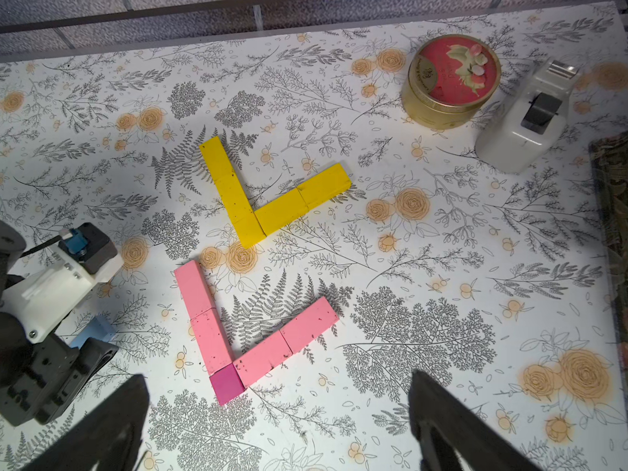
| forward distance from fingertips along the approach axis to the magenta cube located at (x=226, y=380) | 128 millimetres |
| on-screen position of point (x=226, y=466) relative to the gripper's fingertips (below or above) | below |
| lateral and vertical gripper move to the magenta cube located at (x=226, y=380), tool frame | left 55 millimetres, down 167 millimetres |
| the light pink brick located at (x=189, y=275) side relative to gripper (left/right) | left |
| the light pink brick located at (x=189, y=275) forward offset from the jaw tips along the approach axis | 204 millimetres |
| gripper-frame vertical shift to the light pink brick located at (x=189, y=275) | down 94 millimetres |
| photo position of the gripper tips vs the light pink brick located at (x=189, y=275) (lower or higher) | lower |
